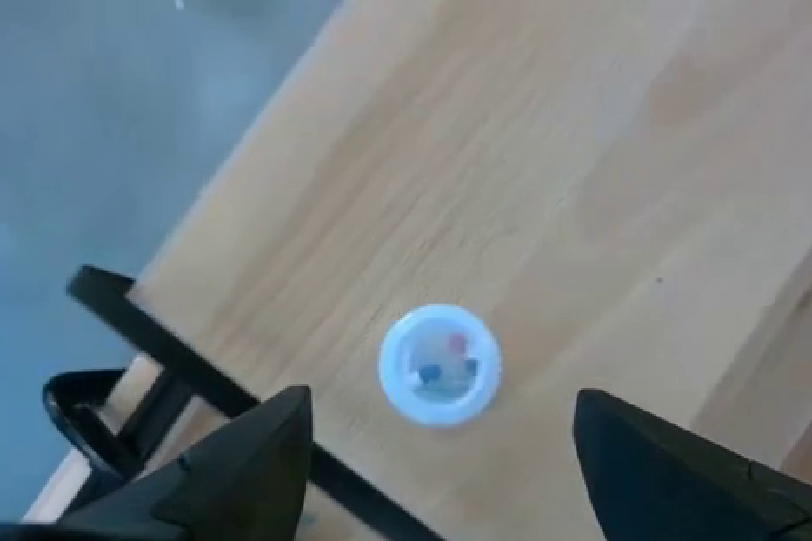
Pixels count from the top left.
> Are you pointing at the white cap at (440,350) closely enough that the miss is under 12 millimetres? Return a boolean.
False
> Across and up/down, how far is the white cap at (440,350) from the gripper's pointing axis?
0.002 metres to the right and 0.022 metres down.
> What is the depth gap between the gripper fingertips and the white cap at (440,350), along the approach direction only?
Approximately 0.085 metres.
